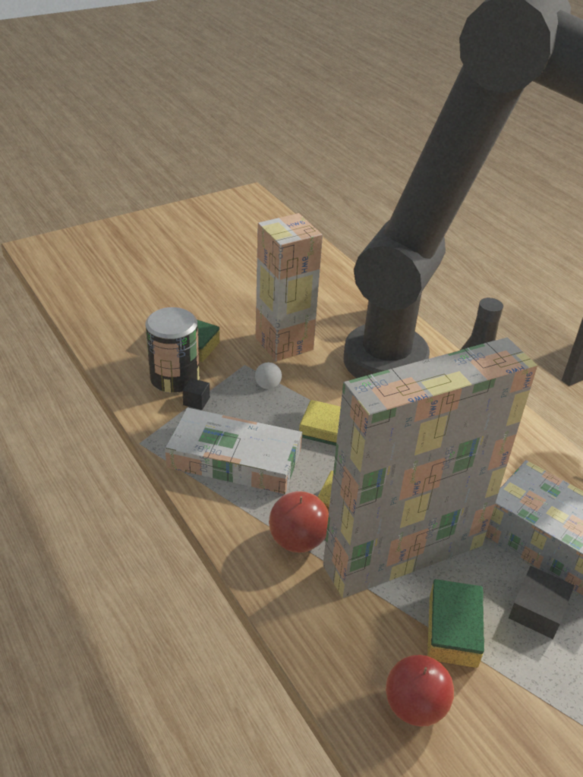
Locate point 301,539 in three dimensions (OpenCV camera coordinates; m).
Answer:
(0.012, 0.179, 0.974)

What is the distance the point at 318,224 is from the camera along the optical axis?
3.12 metres

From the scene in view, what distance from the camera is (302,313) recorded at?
1.26 m

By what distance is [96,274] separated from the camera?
146.2 centimetres

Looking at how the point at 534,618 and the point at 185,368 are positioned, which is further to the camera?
the point at 185,368

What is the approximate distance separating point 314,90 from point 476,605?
3656mm

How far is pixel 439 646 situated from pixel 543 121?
3617 millimetres

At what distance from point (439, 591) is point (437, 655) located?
2.84 inches

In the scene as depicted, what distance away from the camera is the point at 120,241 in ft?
5.08

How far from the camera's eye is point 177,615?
5.895 feet

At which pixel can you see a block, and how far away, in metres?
(196, 394), 1.185 metres

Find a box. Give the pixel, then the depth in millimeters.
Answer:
(421, 461), 861 millimeters

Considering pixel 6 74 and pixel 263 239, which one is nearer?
pixel 263 239

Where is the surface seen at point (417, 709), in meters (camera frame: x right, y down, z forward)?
(0.124, 0.317, 0.815)

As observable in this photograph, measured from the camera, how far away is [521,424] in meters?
1.21

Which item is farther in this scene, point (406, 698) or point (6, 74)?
point (6, 74)

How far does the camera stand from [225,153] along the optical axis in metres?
3.55

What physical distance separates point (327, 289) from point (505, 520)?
0.60 m

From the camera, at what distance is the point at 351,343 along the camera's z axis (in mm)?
1284
